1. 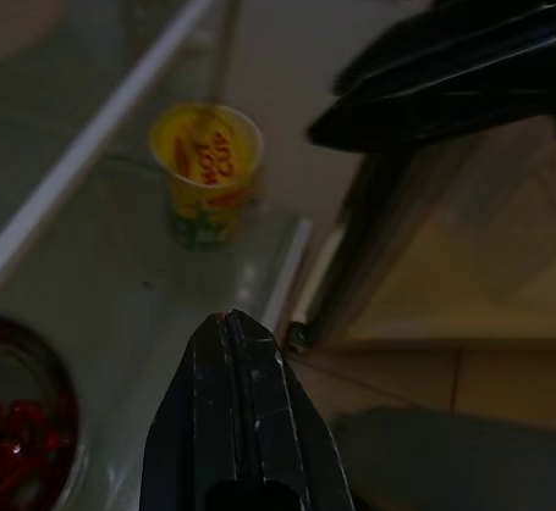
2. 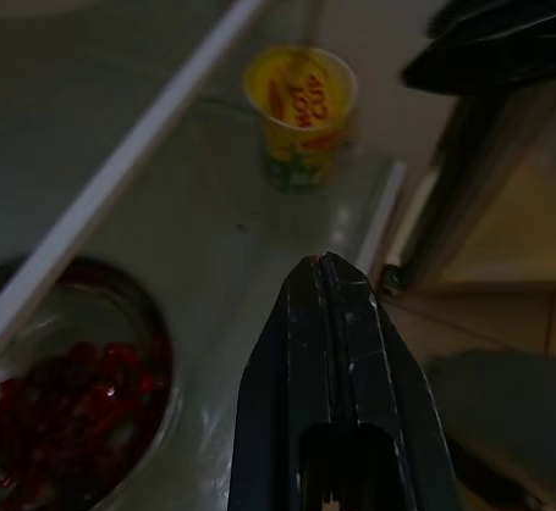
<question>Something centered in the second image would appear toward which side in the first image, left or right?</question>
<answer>left</answer>
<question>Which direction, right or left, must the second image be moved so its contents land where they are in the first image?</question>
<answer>left</answer>
